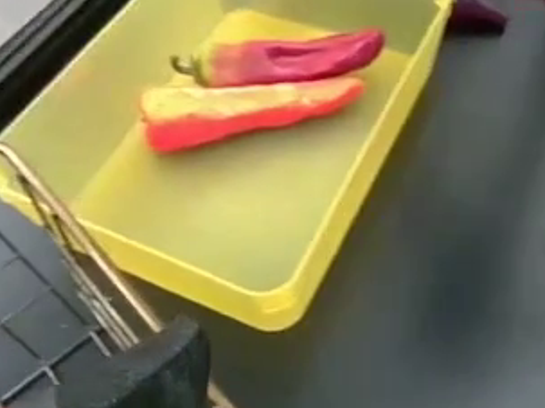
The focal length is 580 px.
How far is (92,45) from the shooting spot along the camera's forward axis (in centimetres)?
36.7

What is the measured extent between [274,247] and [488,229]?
0.426 ft

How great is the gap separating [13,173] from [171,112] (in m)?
0.096

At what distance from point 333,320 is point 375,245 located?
0.054m

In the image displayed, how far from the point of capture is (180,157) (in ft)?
1.306

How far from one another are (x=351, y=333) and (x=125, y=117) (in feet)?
0.689

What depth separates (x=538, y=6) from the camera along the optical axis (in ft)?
1.453

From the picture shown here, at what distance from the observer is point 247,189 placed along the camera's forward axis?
377 millimetres

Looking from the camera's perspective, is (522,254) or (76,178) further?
(76,178)

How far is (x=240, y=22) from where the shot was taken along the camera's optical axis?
465mm

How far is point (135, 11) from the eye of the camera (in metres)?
0.390

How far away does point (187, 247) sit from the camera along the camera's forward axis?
35.9cm

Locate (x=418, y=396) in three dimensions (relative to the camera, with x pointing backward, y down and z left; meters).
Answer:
(-0.291, 0.100, -0.076)

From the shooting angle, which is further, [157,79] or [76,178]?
[157,79]

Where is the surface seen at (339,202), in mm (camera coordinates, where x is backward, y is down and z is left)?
(-293, -1, -34)

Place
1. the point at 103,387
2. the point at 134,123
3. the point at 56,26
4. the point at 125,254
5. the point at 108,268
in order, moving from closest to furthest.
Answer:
the point at 103,387
the point at 108,268
the point at 125,254
the point at 134,123
the point at 56,26

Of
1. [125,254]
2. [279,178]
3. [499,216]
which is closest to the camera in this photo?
[125,254]

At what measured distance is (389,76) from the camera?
1.370 feet

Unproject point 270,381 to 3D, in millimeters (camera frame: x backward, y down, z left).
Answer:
(-306, 95, 0)

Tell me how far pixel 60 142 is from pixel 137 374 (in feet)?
1.013

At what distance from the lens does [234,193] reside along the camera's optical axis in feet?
1.235

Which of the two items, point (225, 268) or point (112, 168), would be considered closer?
point (225, 268)

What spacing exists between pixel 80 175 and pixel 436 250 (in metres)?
0.226
